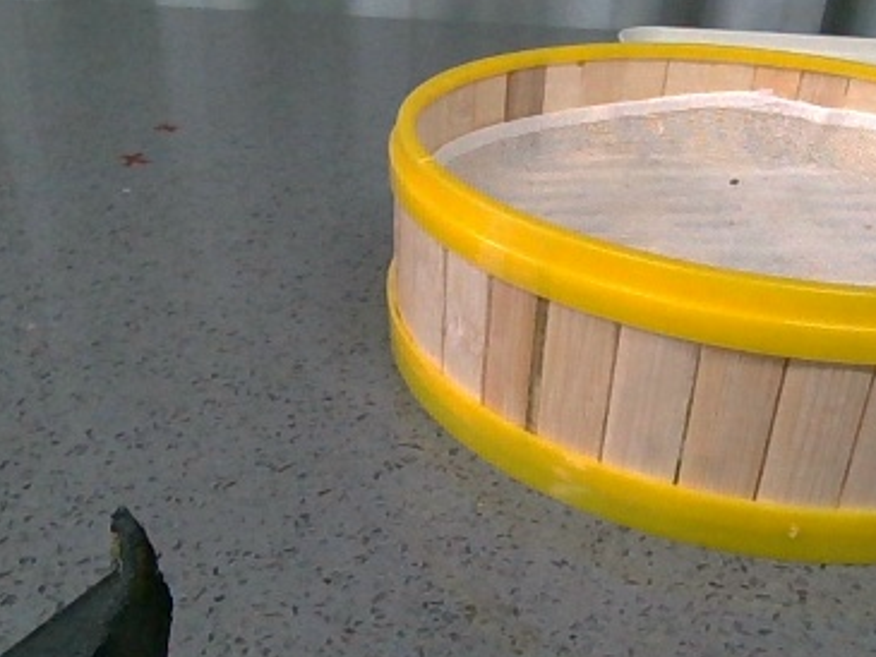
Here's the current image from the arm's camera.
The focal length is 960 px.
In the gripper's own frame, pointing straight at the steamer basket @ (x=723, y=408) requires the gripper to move down.
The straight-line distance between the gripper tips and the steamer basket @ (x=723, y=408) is 11.0 centimetres.
